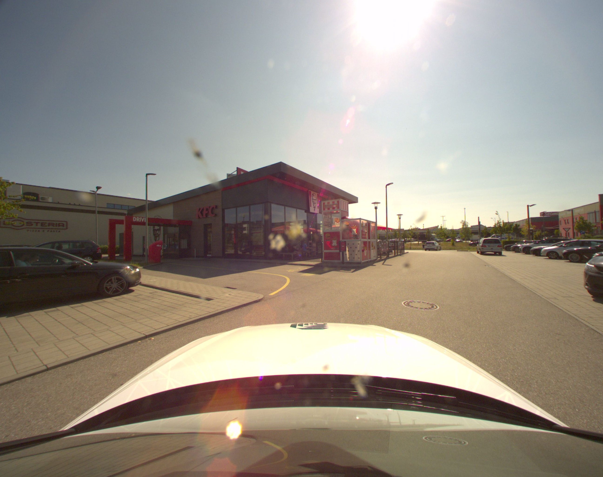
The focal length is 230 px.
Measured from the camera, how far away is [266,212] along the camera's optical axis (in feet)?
53.6

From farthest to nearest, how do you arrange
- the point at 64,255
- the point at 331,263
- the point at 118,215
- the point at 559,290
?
1. the point at 118,215
2. the point at 331,263
3. the point at 559,290
4. the point at 64,255

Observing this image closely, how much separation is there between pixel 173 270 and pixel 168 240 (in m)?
11.3

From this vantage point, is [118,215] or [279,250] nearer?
[279,250]

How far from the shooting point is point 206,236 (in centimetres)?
2019

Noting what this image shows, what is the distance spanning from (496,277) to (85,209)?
46.7 metres

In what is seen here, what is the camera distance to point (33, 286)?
16.7 feet

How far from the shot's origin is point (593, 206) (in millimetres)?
69237

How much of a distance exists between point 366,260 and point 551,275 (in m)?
7.80

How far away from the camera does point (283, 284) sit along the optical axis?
7.71m

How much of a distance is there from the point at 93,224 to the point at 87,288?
1502 inches

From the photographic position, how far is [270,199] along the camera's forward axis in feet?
53.3

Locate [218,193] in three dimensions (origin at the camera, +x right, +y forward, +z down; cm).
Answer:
(-731, 1898, -360)

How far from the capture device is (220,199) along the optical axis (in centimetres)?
1890

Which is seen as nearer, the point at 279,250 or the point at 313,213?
the point at 279,250

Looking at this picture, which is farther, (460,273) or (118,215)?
(118,215)

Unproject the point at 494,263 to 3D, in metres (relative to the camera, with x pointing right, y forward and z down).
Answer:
(12.37, 14.82, 1.67)

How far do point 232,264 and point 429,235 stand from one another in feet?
248

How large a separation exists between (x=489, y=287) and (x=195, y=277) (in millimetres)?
10636

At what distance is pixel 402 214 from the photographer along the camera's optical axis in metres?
24.3

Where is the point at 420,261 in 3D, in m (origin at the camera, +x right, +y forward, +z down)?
(7.72, 15.17, 1.61)

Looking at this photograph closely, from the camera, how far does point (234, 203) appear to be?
17986 mm

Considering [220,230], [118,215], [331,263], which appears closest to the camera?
[331,263]
